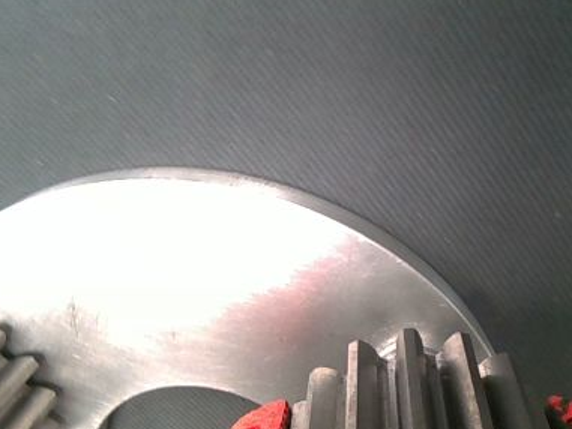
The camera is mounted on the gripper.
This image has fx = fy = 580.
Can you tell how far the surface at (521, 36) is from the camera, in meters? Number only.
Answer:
0.093
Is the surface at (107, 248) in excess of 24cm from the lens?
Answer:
nope
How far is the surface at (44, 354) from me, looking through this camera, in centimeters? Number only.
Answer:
12.2
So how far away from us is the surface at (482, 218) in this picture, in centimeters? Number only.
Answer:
10.4
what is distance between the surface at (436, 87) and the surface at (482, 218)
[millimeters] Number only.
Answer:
26
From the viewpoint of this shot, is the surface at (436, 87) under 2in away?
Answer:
nope
